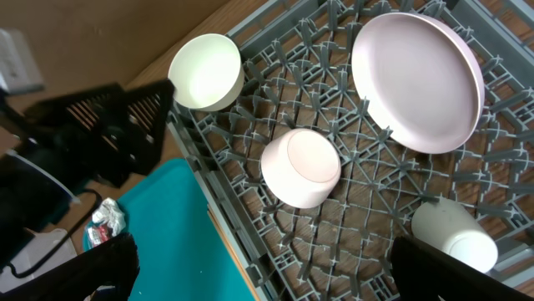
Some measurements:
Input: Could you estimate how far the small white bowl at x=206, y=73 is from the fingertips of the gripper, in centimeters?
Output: about 37 centimeters
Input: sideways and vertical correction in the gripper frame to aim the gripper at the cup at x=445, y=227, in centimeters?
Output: right 22 centimeters and down 15 centimeters
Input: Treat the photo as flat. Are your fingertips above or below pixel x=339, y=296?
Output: above
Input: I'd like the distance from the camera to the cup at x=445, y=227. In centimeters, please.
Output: about 33 centimeters
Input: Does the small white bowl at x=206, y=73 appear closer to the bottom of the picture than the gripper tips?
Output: no
